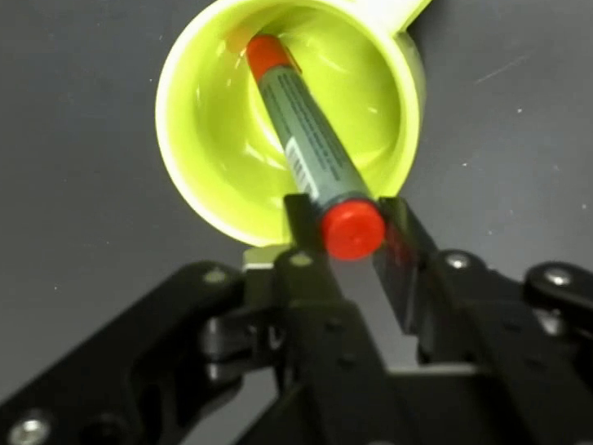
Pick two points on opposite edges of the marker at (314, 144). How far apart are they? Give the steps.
Actual size ~ 1.6 cm
Opposite edges: (286, 157), (336, 134)
Apparent size = sqrt((336 - 286)**2 + (157 - 134)**2) = 55 px
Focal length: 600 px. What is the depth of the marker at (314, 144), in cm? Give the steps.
Depth = focal length * actual size / apparent size = 600 * 1.6 / 55 = 17.5 cm
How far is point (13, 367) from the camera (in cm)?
39.4
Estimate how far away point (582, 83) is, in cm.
24.6
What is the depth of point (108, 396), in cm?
8.8
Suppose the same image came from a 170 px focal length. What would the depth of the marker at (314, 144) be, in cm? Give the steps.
Depth = focal length * actual size / apparent size = 170 * 1.6 / 55 = 4.9 cm
